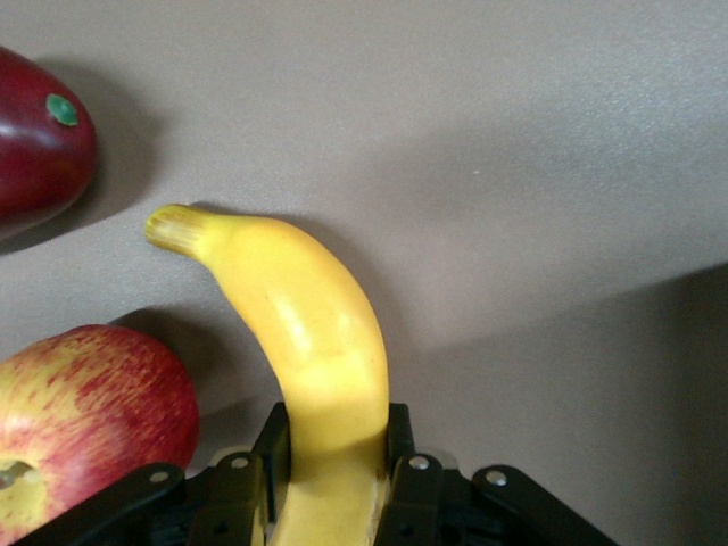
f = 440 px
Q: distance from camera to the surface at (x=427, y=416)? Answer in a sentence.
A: Seen from the camera, the surface at (x=427, y=416) lies at a depth of 17.4 cm.
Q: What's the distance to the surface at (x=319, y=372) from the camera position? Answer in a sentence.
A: The camera is separated from the surface at (x=319, y=372) by 13.5 cm.
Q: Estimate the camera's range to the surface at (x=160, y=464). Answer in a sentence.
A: Relative to the camera, the surface at (x=160, y=464) sits at a depth of 11.3 cm.
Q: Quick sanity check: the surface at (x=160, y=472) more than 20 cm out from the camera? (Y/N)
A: N
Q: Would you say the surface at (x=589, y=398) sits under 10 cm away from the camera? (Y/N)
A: N
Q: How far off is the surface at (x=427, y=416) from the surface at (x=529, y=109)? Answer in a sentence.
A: In the real scene, the surface at (x=529, y=109) and the surface at (x=427, y=416) are separated by 12.0 cm, point to point.
